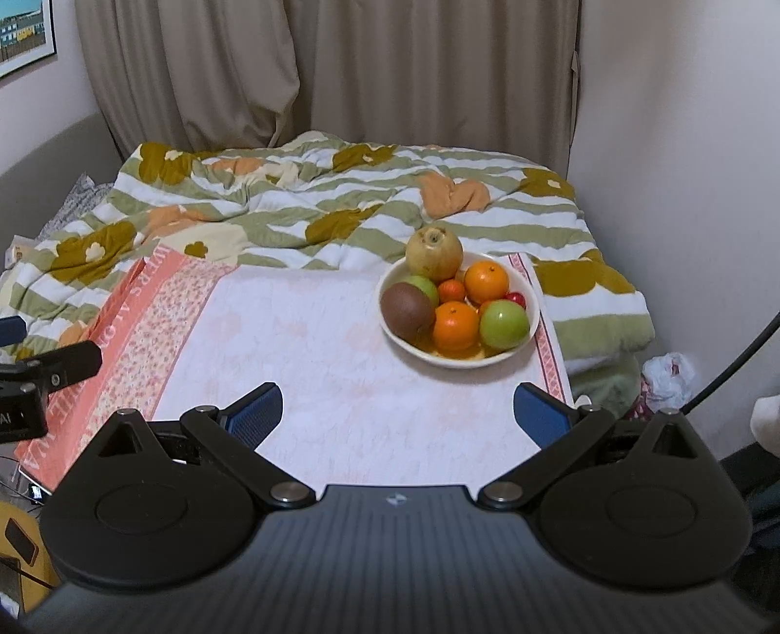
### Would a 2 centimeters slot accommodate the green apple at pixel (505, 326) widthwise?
nope

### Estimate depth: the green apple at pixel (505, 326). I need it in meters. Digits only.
0.360

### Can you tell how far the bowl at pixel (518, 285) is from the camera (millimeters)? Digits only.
457

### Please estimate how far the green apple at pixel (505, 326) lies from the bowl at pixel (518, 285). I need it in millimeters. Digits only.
118

